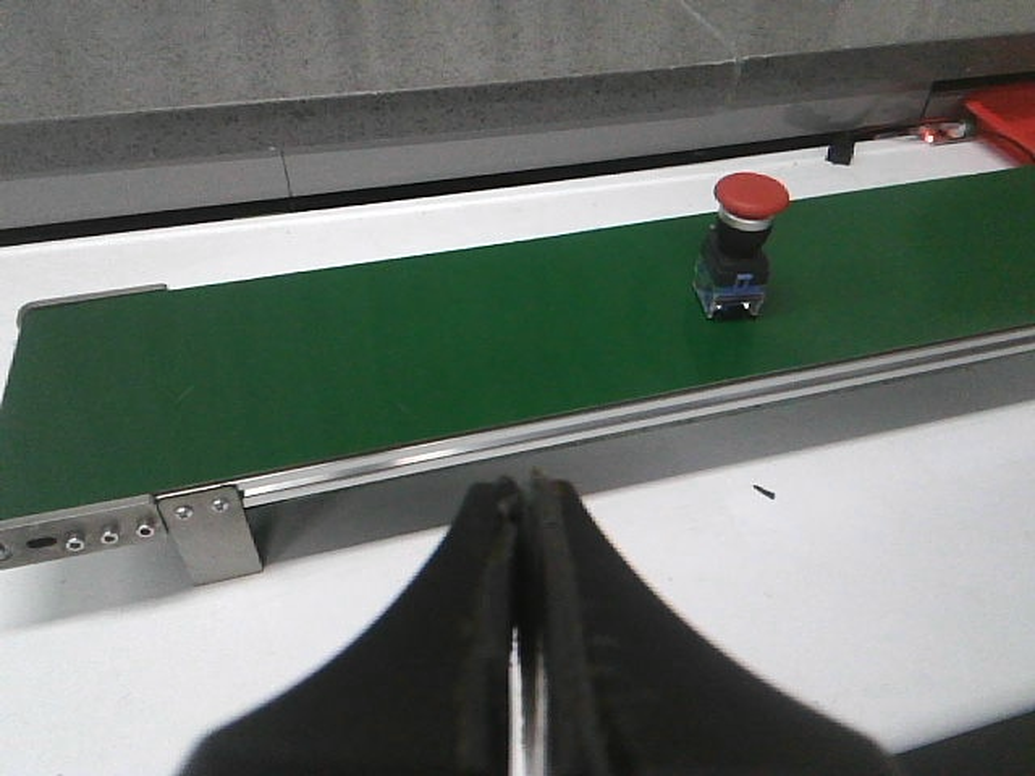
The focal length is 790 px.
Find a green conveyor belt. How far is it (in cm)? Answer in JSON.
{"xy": [156, 392], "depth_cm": 39.7}
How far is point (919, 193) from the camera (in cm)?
54.8
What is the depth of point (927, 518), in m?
0.435
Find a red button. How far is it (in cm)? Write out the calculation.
Position in the image: (749, 194)
Edge pixels: (715, 196), (788, 196)
Apparent span = 788 - 715 = 73 px
True span: about 3.7 cm
Depth = focal length * true span / apparent span = 790 * 3.7 / 73 = 40.0 cm
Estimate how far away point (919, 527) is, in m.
0.431
